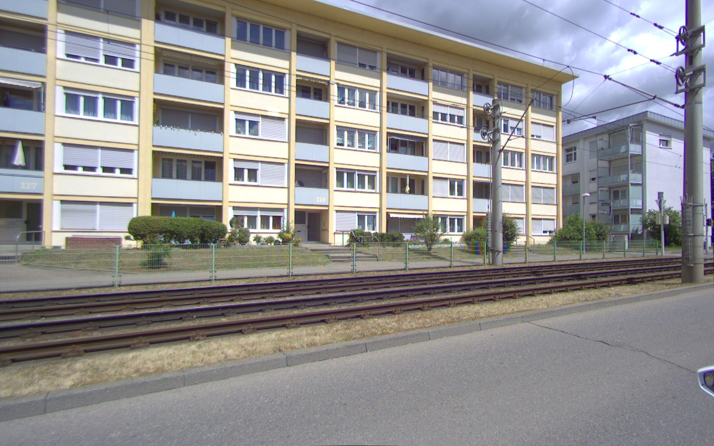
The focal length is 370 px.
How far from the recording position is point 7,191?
649 inches

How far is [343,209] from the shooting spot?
2369 centimetres

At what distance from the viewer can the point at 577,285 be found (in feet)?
35.1

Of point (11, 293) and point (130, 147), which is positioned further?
point (130, 147)

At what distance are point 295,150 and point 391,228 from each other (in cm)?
866

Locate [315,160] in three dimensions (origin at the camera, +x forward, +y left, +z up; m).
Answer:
(22.65, 2.74, 3.89)

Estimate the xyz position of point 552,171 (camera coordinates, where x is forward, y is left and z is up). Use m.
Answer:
(32.11, -16.93, 4.58)

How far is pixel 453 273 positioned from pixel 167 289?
8.74 m

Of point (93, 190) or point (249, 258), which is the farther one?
point (93, 190)

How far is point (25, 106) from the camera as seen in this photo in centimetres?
1682

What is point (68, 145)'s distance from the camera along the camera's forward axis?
57.9 ft

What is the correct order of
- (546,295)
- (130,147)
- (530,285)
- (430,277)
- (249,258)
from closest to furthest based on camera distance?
(546,295)
(530,285)
(430,277)
(249,258)
(130,147)

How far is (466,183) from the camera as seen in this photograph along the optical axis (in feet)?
91.2

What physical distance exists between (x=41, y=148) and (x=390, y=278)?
17283mm

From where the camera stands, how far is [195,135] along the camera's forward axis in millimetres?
19720

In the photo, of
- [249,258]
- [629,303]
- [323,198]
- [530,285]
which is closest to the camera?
[629,303]

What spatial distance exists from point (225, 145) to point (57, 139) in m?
7.48

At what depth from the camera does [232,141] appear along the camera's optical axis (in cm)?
2072

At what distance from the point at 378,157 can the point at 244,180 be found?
890cm

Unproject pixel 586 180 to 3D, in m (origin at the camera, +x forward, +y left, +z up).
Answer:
(46.16, -28.57, 5.48)

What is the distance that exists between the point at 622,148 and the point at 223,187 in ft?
135

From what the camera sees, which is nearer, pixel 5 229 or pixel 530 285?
pixel 530 285

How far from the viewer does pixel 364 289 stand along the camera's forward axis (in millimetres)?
10321
